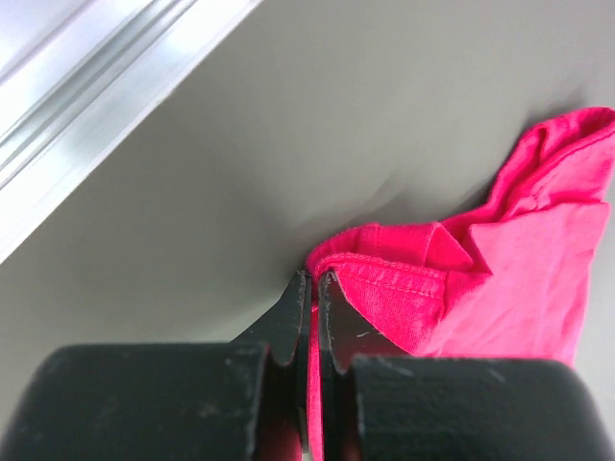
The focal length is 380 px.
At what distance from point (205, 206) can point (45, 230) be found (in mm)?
44

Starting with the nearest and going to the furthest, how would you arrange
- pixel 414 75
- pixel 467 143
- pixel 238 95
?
pixel 238 95
pixel 414 75
pixel 467 143

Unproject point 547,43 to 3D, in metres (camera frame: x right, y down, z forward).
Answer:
(0.118, -0.095, 0.187)

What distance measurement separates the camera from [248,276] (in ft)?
0.455

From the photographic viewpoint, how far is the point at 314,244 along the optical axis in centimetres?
15.0

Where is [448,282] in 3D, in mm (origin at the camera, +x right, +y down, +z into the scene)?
(59, 23, 163)

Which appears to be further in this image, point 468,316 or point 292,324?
point 468,316

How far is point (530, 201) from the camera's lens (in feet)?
0.635

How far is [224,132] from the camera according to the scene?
0.120m

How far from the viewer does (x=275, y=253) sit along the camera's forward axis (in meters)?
0.142

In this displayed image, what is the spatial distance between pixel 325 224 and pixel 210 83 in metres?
0.066

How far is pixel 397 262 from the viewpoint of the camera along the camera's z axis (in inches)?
6.08

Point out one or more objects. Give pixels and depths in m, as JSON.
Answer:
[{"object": "rail", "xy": [87, 106], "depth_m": 0.100}, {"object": "pink cloth", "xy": [500, 269], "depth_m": 0.194}]

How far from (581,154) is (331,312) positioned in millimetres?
176

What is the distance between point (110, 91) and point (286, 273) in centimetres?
8.4

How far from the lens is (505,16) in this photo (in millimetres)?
168

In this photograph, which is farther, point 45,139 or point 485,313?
point 485,313

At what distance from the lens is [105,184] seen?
0.351 feet
